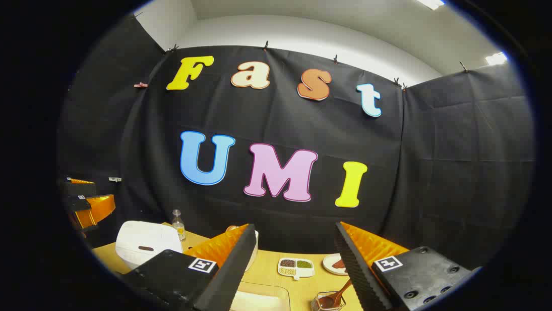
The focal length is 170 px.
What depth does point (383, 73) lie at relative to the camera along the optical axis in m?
0.977

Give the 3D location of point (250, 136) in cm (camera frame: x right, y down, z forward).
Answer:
(-13.9, -11.6, 87.4)

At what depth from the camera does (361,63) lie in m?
0.990

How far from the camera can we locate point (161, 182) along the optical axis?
77.2cm

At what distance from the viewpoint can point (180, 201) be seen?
804 millimetres

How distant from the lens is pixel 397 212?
77.2cm

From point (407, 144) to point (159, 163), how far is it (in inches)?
63.31

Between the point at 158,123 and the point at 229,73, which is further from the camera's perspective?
the point at 229,73

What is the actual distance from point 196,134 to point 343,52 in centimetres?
132.3

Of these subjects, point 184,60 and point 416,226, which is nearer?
point 416,226

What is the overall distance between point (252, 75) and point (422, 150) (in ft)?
4.009

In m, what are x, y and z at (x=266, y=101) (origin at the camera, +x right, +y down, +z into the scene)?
(-0.058, -0.352, 0.892)

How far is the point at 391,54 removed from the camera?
103.4 cm

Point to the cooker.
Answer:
(143, 245)

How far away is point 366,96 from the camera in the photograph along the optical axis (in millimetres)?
896

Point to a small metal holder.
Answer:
(324, 307)

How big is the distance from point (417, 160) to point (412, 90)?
0.659 meters

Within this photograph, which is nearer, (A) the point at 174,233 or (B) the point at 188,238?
(A) the point at 174,233

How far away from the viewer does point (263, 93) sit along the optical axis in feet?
2.939
